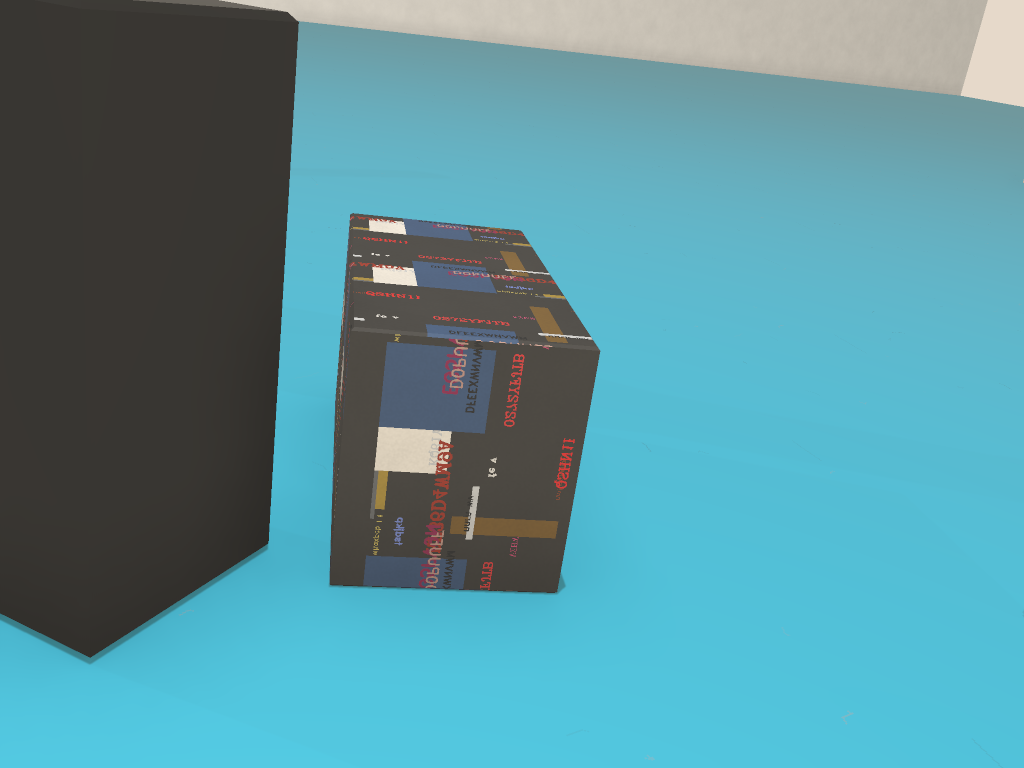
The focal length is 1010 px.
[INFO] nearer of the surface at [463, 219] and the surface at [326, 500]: The surface at [326, 500]
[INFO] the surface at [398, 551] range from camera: 28.1 centimeters
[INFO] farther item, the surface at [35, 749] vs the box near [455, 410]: The box near [455, 410]
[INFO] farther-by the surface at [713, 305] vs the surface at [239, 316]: 36.5 centimeters
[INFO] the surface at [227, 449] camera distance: 26.4 centimeters
